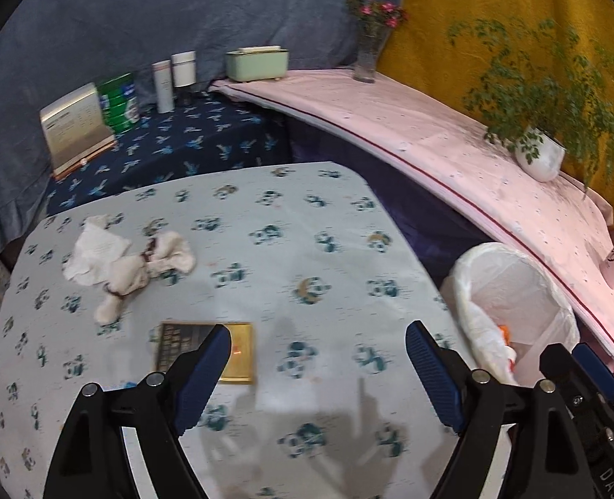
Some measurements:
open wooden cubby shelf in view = N
lens-to-pixel (213, 429) distance (millimeters) = 166
pixel of the pink-covered shelf = (400, 119)
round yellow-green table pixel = not in view
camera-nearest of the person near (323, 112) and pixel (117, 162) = can't see any person
pixel (137, 139) distance from viewpoint (millimeters) = 565
